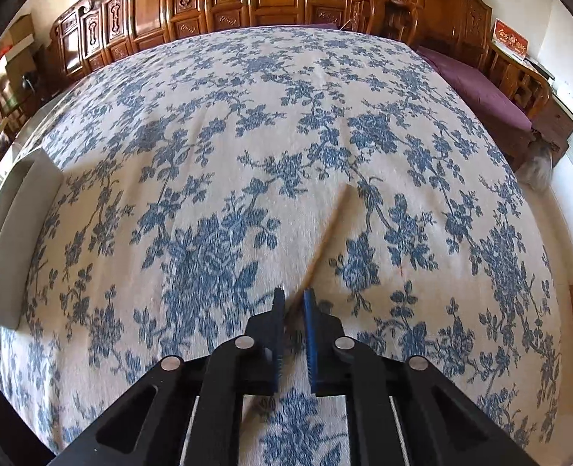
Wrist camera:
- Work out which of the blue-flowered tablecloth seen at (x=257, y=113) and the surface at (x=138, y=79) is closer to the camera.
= blue-flowered tablecloth seen at (x=257, y=113)
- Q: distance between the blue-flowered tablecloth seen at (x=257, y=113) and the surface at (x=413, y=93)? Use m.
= 0.22
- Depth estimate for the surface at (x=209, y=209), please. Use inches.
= 6
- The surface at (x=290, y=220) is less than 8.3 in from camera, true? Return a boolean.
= True
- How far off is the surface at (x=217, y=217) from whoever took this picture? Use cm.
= 16
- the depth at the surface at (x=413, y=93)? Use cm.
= 25
